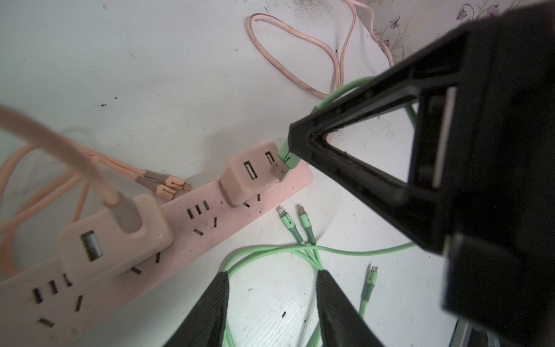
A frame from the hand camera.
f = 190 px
Where's the pink power strip relative to you, gripper frame, all three ways, in cm? Tell me briefly.
Looks like 12.2 cm left, 2.2 cm down and 0.0 cm forward.
